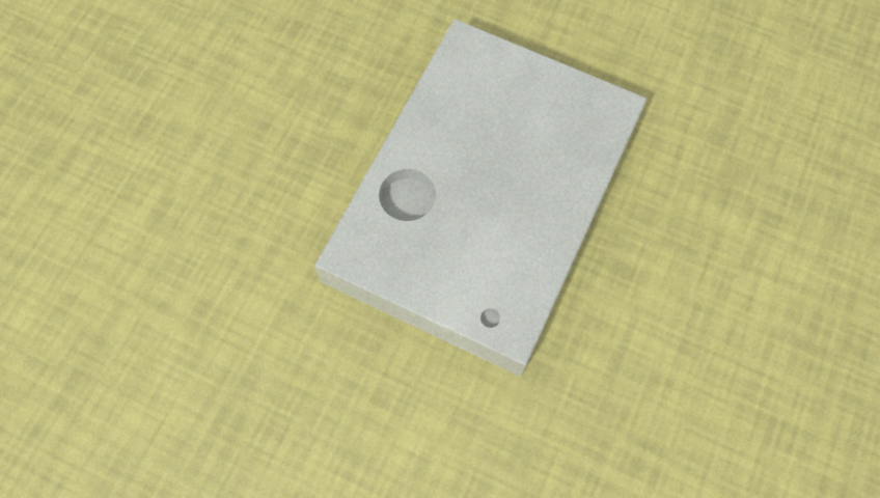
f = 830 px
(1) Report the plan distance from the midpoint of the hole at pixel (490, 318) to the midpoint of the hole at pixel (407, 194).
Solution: 1.8 inches.
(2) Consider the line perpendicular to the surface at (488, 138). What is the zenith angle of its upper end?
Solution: 0 deg.
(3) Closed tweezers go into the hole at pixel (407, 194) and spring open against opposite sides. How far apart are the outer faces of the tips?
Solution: 0.7 inches.
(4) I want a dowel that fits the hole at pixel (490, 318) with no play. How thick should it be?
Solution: 0.2 inches.
